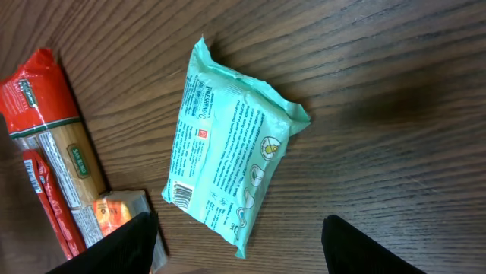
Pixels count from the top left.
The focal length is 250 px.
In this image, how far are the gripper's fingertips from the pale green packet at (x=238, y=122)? 0.06 m
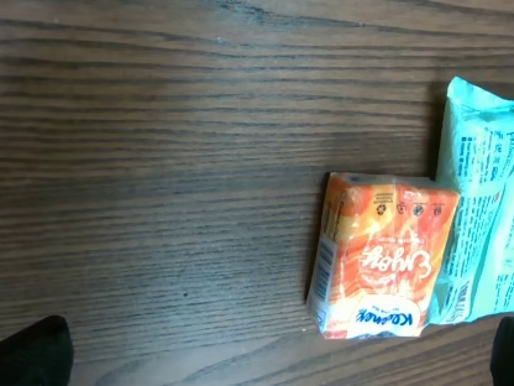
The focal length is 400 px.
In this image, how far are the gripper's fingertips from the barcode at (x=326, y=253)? 0.09 m
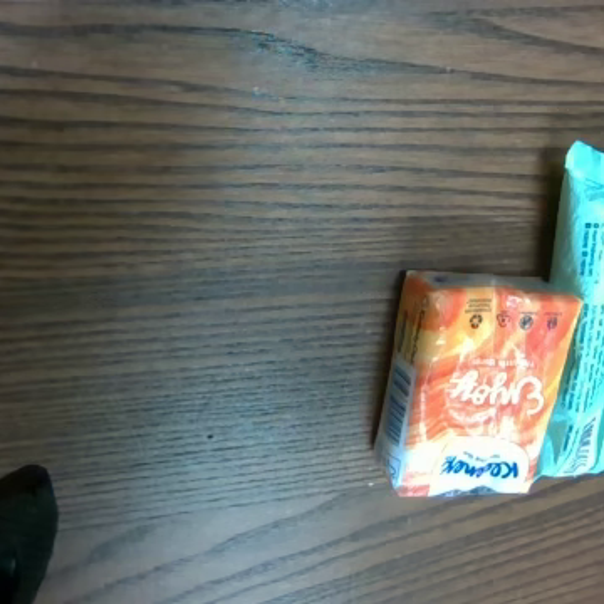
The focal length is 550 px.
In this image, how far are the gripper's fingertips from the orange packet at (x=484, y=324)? 0.09 m
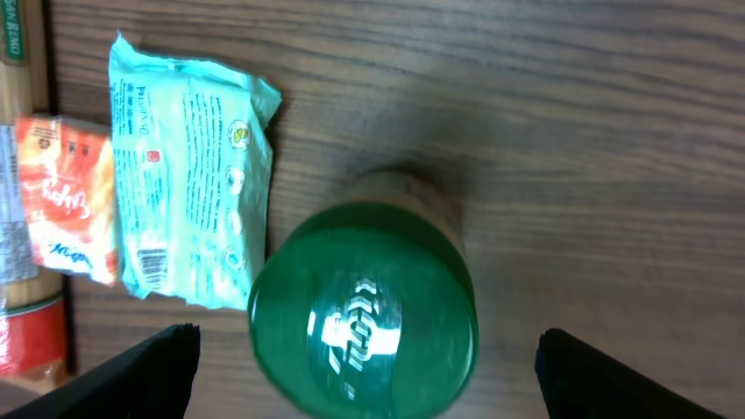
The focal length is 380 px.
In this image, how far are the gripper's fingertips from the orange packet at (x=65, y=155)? 0.17 m
